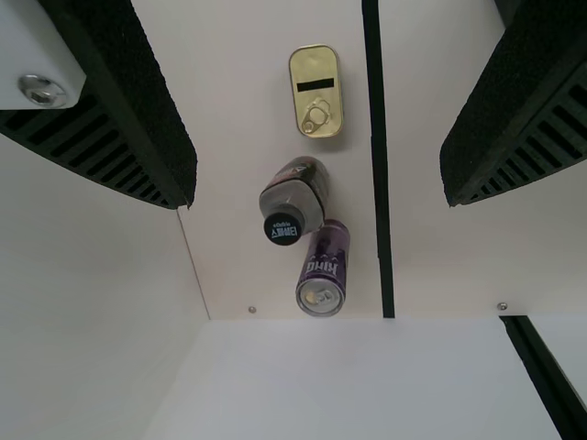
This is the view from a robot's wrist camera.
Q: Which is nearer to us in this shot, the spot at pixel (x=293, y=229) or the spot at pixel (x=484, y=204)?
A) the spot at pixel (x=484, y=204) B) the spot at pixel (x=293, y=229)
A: B
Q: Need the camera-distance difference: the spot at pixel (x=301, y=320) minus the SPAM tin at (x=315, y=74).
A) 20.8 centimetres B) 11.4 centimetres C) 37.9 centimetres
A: A
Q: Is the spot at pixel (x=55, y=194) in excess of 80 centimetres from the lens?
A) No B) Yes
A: A
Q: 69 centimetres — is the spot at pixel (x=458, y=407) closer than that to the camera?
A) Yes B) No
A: A
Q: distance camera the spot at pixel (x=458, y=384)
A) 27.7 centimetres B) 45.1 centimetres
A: B
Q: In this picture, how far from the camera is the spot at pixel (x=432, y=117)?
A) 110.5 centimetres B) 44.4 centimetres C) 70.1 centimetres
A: B
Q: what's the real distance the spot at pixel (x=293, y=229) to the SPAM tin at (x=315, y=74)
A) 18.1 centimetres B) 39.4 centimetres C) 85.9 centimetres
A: A
